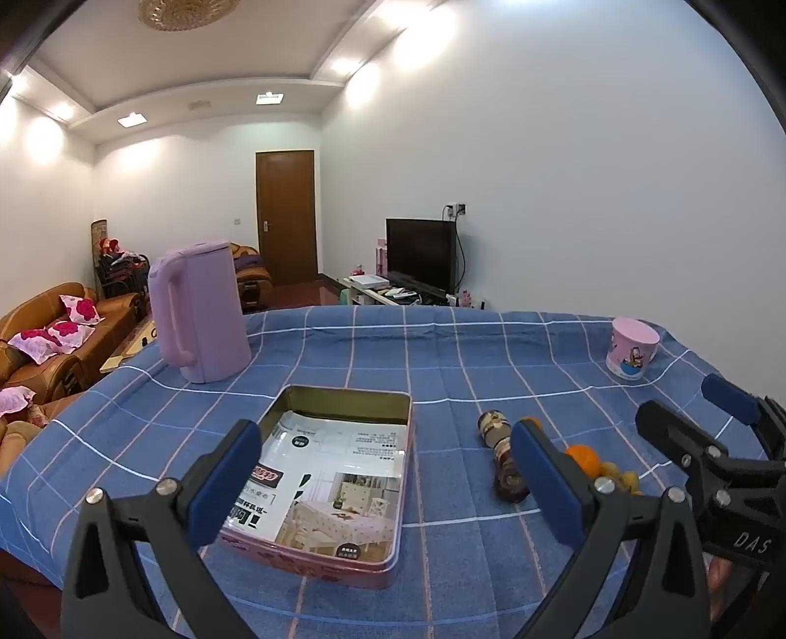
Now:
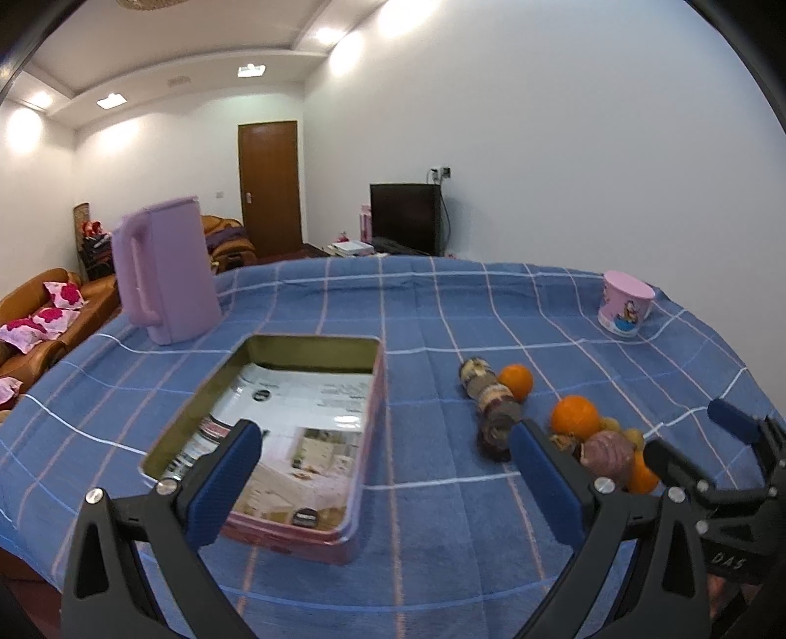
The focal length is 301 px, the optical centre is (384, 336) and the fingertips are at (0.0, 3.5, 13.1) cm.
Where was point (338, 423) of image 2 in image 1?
[373, 469]
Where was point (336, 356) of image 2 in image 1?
[369, 407]
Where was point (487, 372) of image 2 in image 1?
[503, 424]
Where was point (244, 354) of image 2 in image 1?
[283, 403]
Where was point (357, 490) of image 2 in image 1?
[399, 528]
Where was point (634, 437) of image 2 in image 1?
[630, 479]
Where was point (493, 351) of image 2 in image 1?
[508, 401]
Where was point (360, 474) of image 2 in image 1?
[400, 514]
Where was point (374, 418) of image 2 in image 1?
[407, 466]
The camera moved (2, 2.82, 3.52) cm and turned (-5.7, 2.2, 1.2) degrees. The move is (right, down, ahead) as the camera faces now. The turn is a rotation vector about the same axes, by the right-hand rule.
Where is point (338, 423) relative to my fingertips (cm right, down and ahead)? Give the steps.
In image 1: (373, 469)
Lens distortion: small
Corrected for the turn = (373, 469) rotated by (5.7, -2.2, -1.2) degrees = (364, 435)
Shift in x = 364 − 338 = 26 px
Pixels from centre = 364 − 384 = -20 px
Depth = (focal length × move right − pixels from centre × move ahead) ÷ shift = (301 × 2 − (-20) × 3.52) ÷ 26 = (602 − (-70.4)) ÷ 26 = 672.4 ÷ 26 = 25.9 cm
Right of the camera ≈ -4.1 cm
Down from the camera ≈ 7.8 cm
Offset = (right, down, depth) − fingertips = (-4.1, 7.8, 25.9) − (0.0, 3.5, 13.1) = (-4.1, 4.3, 12.8) cm
Between the fingers? no
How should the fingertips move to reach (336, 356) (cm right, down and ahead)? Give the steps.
In image 1: (369, 407)
Lens distortion: small
Corrected for the turn = (369, 407) rotated by (5.7, -2.2, -1.2) degrees = (359, 377)
Shift in x = 359 − 336 = 23 px
Pixels from centre = 359 − 384 = -25 px
Depth = (focal length × move right − pixels from centre × move ahead) ÷ shift = (301 × 2 − (-25) × 3.52) ÷ 23 = (602 − (-88)) ÷ 23 = 690 ÷ 23 = 30.0 cm
Right of the camera = (x − centre x) × depth ÷ focal length = (336 − 384) × 30.0 ÷ 301 = -4.8 cm
Down from the camera = (y − centre y) × depth ÷ focal length = (356 − 336) × 30.0 ÷ 301 = 2.0 cm
Offset = (right, down, depth) − fingertips = (-4.8, 2.0, 30.0) − (0.0, 3.5, 13.1) = (-4.8, -1.5, 16.9) cm
Between the fingers? no
